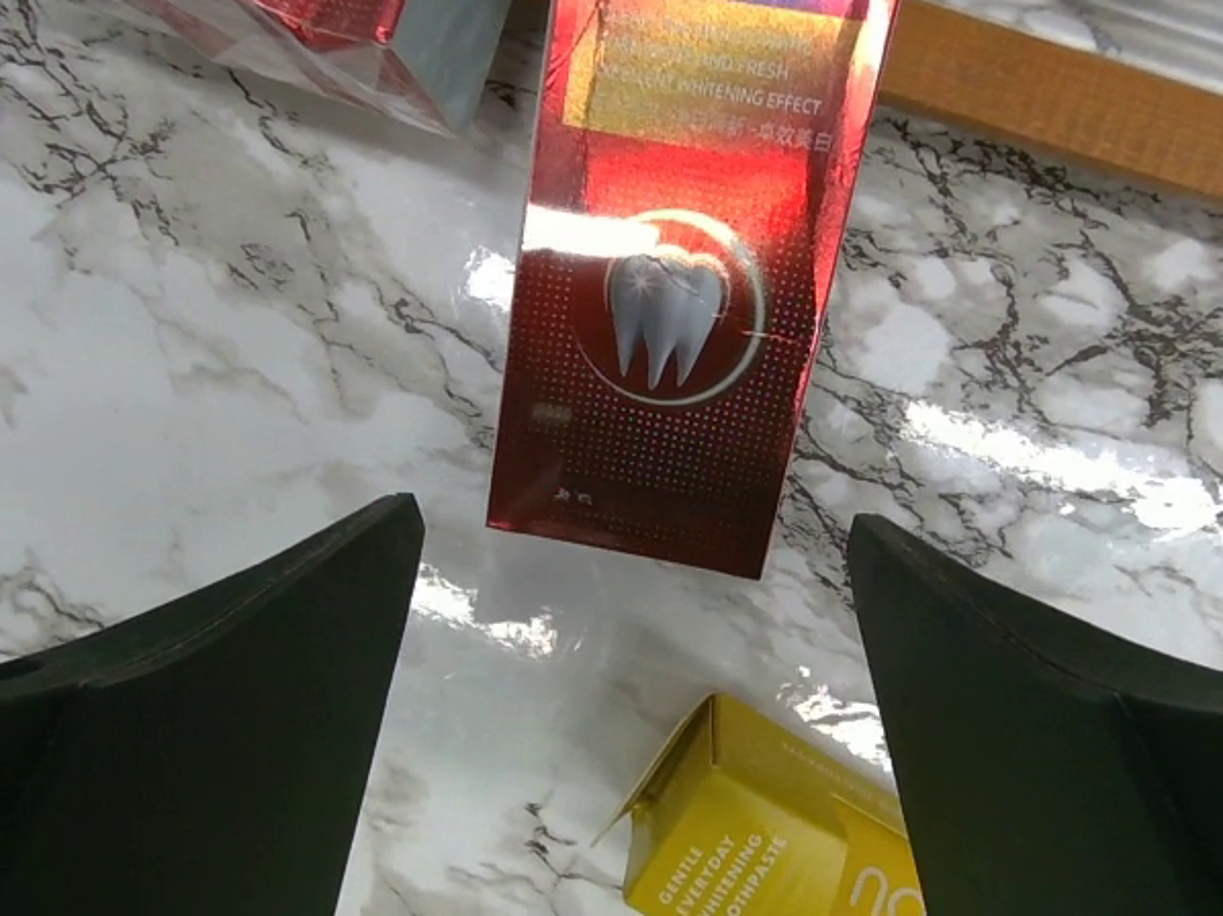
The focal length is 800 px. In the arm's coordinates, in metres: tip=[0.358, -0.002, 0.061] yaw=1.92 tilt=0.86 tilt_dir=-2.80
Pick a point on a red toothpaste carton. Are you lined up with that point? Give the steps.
Red toothpaste carton: pixel (716, 58)
Going straight down, the gripper lands at: (626, 533)
Offset right in the image ≈ 0.015 m
Offset up in the image ≈ 0.081 m
Image right, in the arm's axes = (cos(yaw), sin(yaw)) = (cos(1.92), sin(1.92)) = (-0.342, 0.940)
Image up, in the arm's axes = (-sin(yaw), cos(yaw)) = (-0.940, -0.342)
Move = offset right * image right + offset up * image up = 0.015 * (-0.342, 0.940) + 0.081 * (-0.940, -0.342) = (-0.081, -0.014) m
Goal = tip + move = (0.358, -0.002) + (-0.081, -0.014) = (0.277, -0.016) m
Length of the move = sqrt((-0.081)^2 + (-0.014)^2) = 0.082 m
Lined up (within 0.02 m)? 0.082 >= 0.02, so no
